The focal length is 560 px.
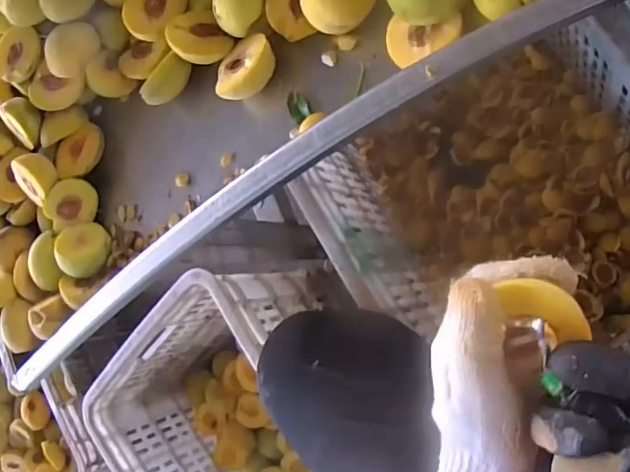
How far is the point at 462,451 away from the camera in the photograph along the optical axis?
26.5 centimetres

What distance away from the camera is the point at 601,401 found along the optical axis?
0.225m

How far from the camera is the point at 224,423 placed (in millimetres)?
872

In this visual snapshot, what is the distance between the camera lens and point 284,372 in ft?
1.607

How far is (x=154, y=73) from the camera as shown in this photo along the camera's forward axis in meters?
0.471

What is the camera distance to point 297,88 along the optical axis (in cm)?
45.3

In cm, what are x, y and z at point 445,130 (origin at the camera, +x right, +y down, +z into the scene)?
(17.4, -14.9, 75.3)

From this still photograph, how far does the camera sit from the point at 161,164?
1.690 ft

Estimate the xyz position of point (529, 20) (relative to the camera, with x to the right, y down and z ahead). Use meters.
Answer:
(0.128, -0.145, 0.324)

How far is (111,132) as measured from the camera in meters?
0.561

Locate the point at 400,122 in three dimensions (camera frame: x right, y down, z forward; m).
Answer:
(0.116, -0.163, 0.782)

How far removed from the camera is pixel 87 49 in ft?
1.624
